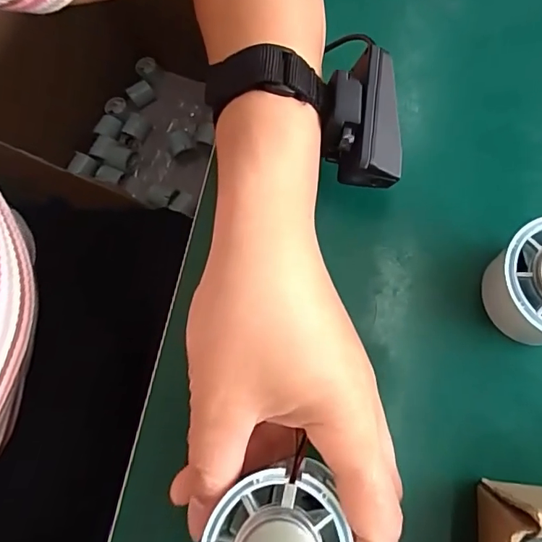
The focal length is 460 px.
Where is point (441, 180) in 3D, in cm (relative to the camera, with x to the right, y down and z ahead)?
(10.4, -5.5, 26.1)

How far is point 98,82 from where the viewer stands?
1017 millimetres

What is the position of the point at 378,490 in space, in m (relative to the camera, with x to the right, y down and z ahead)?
(0.041, 0.077, 0.181)

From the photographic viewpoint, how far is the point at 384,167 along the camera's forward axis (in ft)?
0.713

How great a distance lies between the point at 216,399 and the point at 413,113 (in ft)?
0.646

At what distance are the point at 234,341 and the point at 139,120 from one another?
3.372 ft

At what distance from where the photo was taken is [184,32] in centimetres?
104.3

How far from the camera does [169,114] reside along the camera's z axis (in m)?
1.090

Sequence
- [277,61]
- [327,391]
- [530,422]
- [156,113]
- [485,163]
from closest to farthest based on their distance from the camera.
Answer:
[327,391], [277,61], [530,422], [485,163], [156,113]

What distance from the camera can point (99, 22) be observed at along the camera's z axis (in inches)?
35.36

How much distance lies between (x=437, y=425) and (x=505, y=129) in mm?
174

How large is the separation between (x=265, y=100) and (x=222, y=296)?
0.287 feet

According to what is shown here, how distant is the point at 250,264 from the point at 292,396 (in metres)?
0.050

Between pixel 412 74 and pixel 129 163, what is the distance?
36.48 inches

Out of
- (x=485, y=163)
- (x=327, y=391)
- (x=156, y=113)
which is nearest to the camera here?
(x=327, y=391)

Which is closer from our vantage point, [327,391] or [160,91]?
[327,391]

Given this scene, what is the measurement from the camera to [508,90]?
0.261m

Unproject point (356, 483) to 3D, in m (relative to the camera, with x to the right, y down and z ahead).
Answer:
(0.033, 0.074, 0.182)

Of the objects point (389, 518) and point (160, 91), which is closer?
point (389, 518)

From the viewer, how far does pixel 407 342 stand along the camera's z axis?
0.811 ft

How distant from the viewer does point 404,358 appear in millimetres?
246

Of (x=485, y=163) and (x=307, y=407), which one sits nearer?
(x=307, y=407)

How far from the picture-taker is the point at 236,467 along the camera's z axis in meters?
0.196
